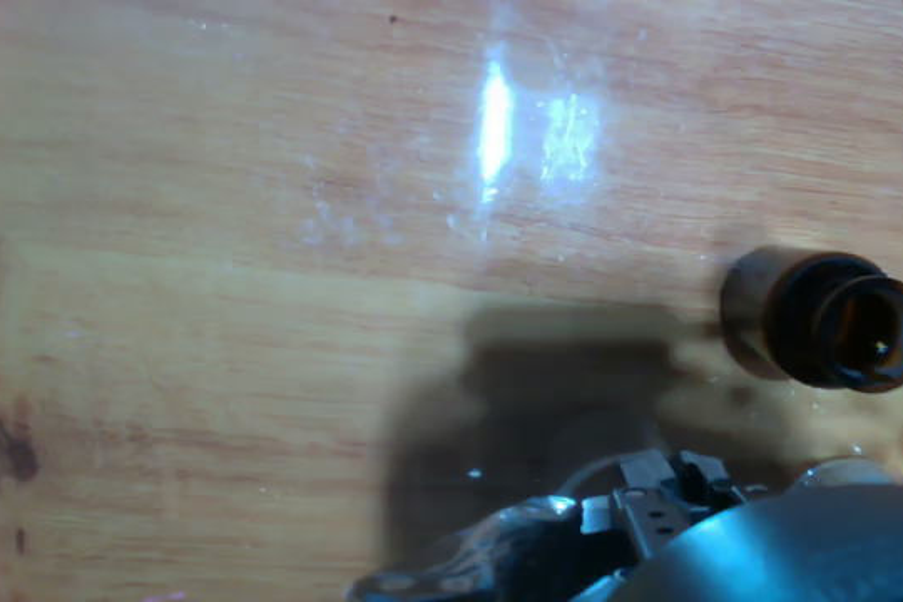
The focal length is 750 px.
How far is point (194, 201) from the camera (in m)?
0.332
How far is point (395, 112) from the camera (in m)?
0.333
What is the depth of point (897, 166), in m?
0.346
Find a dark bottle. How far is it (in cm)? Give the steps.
Pixel: (830, 318)
Opposite edges: (818, 387), (833, 252)
Span in pixels = √((833 − 818)² + (387 − 252)²) = 136 px
Real span ≈ 5.2 cm
Depth = focal length × real span / span in pixels = 750 × 5.2 / 136 = 28.7 cm
